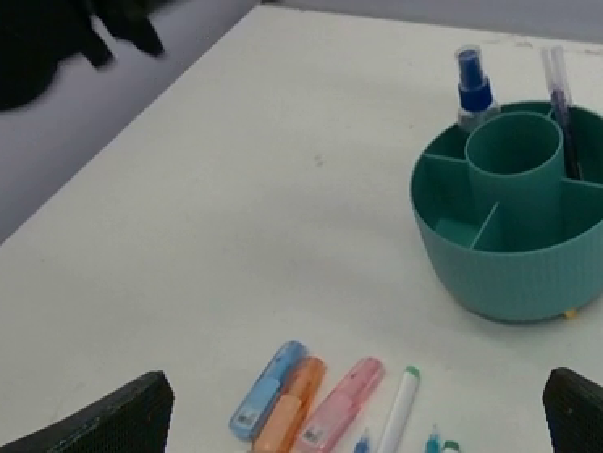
Which half of the photo, right or left, would you crop off to keep the blue-capped pen seen at (476,81)?
Answer: left
Starting from the middle of the photo, should the arm slide right or left to avoid the dark pen seen at (558,104)?
Answer: left
